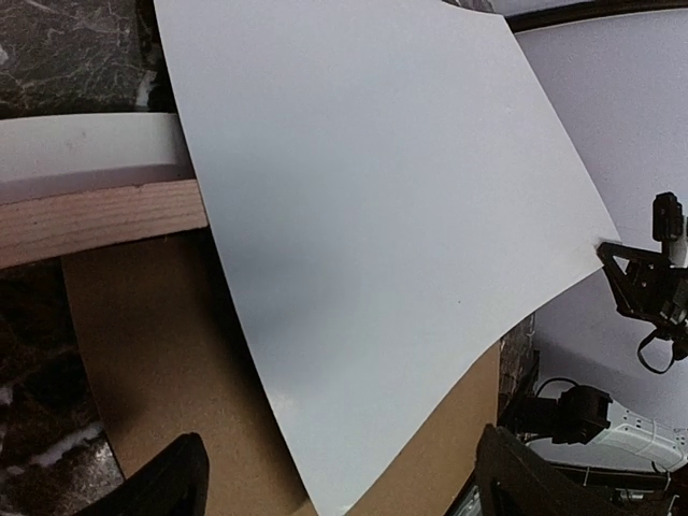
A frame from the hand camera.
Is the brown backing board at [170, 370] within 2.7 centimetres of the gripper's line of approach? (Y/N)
N
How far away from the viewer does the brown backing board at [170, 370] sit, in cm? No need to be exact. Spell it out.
eleven centimetres
